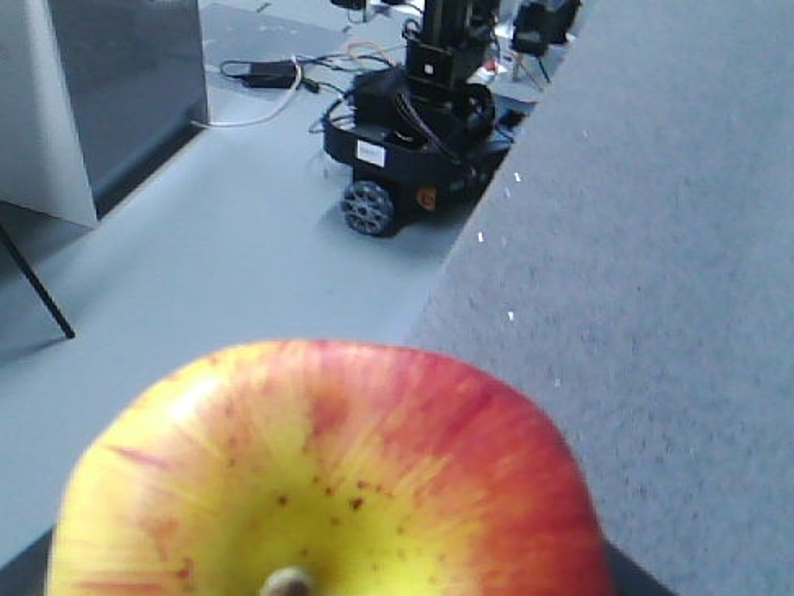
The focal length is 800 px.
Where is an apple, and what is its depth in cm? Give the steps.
Pixel: (329, 564)
Edge pixels: (51, 561), (605, 561)
Size in the image = 605 - 51 = 554 px
Real size ≈ 5.9 cm
Distance from the camera = focal length · real size / size in the image = 800 · 5.9 / 554 = 8.5 cm
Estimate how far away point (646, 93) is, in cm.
98.5
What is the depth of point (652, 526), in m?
0.536
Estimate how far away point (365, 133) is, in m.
2.119
